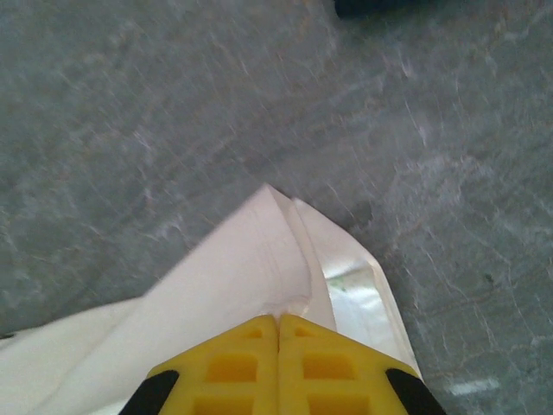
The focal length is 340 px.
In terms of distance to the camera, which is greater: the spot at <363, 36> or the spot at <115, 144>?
The spot at <115, 144> is the more distant one.

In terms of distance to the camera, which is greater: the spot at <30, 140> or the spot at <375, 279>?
The spot at <30, 140> is the more distant one.

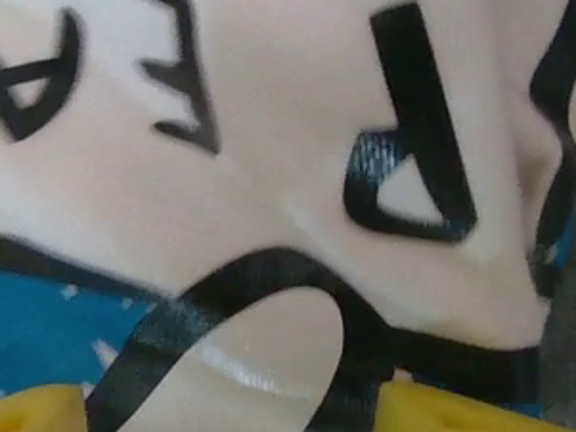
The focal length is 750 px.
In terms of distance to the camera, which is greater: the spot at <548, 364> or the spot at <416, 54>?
The spot at <548, 364> is the more distant one.

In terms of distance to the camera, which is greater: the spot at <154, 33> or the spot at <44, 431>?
The spot at <154, 33> is the more distant one.

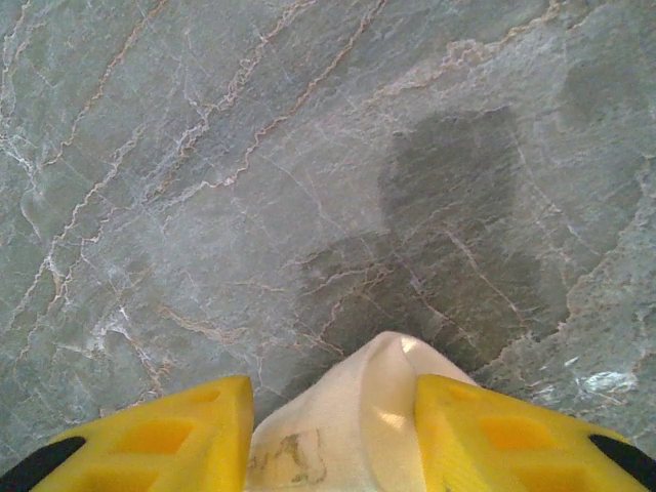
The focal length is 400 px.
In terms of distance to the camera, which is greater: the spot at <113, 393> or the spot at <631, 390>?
The spot at <113, 393> is the more distant one.

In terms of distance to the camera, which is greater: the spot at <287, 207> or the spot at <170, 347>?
The spot at <170, 347> is the more distant one.

